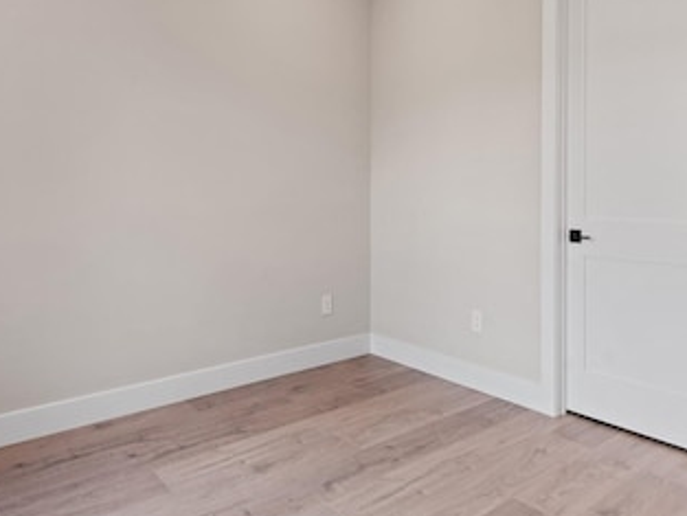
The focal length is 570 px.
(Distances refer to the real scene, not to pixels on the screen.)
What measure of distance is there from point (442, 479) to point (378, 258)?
5.88 ft

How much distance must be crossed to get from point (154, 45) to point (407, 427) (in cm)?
228

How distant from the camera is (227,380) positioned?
3.30 m

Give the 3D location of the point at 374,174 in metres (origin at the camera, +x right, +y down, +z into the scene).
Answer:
(0.21, -0.60, 3.88)

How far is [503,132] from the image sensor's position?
9.88ft

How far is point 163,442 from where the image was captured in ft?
8.83

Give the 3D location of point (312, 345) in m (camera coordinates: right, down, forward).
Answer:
(-0.19, 0.53, 3.69)

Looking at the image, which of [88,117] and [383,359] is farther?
[383,359]

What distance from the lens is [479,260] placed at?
3240 mm

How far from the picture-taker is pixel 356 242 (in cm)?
387

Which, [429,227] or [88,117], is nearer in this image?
[88,117]

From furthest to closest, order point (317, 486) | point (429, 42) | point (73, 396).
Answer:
point (429, 42) > point (73, 396) > point (317, 486)

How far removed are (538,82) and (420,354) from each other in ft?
5.83

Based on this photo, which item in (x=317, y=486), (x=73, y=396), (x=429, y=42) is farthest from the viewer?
(x=429, y=42)

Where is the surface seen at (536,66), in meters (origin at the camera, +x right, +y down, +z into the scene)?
(0.99, -0.99, 2.80)

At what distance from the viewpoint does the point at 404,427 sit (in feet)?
9.27

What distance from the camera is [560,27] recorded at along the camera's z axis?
2.68 metres

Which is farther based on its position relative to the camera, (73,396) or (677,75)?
(73,396)

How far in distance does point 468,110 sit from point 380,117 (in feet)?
2.49

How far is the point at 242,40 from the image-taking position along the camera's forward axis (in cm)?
317

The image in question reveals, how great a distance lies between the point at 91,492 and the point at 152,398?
77cm

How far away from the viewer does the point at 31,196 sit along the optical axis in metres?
2.57

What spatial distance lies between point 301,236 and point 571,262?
159 centimetres
